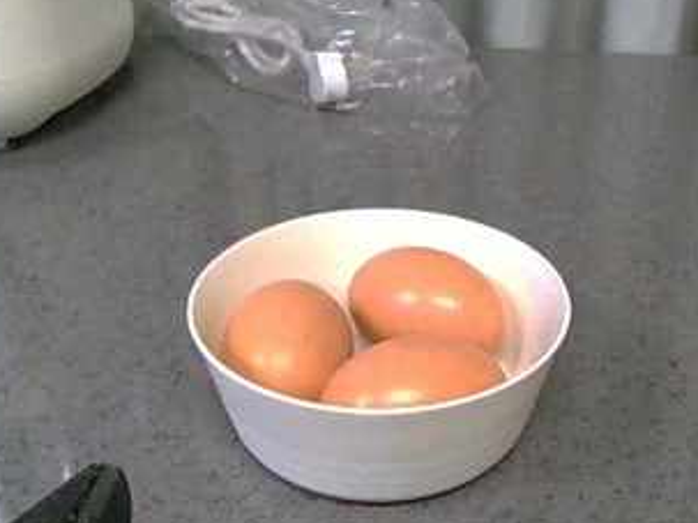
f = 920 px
Estimate how far from the lens the surface at 291,355 is.
[a] 0.276 meters
[b] 0.590 meters
a
Compute the norm of the vector from the surface at 482,519 to the surface at 236,519.
[a] 0.072 meters
[b] 0.038 meters
a
Which object, the surface at 482,519 or the surface at 558,362, has more distance to the camera?
[a] the surface at 558,362
[b] the surface at 482,519
a
Find the distance between the surface at 139,33 and the surface at 169,132.
[a] 0.989 meters
[b] 0.453 meters
[c] 0.207 meters
c
If I'm looking through this camera, how far away is the surface at 236,519?
[a] 0.268 meters
[b] 0.433 meters
a
